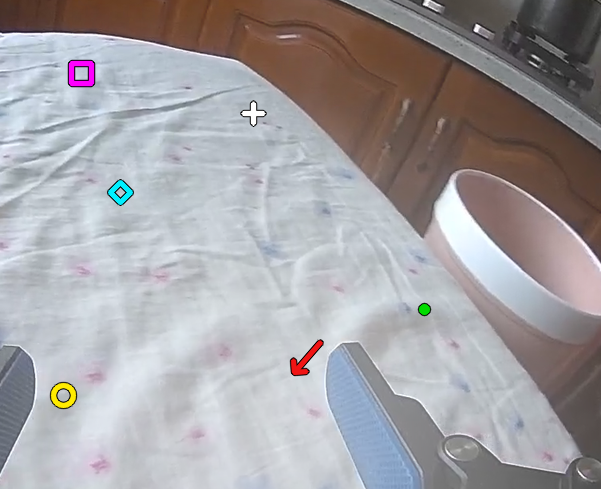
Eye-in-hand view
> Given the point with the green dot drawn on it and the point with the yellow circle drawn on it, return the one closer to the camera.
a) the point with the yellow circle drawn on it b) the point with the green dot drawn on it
a)
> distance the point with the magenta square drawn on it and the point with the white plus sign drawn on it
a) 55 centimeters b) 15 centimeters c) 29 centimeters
b)
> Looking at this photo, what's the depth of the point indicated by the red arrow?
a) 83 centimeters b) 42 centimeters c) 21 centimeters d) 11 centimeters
c)
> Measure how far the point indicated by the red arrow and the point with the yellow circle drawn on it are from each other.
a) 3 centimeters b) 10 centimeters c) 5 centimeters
b)
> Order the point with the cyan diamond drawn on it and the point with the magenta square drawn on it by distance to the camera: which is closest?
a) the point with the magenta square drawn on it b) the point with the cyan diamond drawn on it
b)
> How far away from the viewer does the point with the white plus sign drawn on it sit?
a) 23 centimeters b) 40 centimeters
b)
